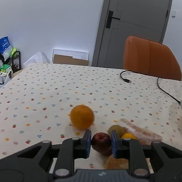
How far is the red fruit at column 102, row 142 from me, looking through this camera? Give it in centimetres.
approximately 11.9 centimetres
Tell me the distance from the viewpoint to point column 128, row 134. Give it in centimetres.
approximately 19.6 centimetres
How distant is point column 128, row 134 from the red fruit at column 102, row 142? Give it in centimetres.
approximately 9.3 centimetres
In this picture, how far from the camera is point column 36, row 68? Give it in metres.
approximately 0.444 metres
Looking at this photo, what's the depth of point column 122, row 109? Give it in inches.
approximately 11.5 inches
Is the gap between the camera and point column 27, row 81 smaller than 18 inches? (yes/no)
yes
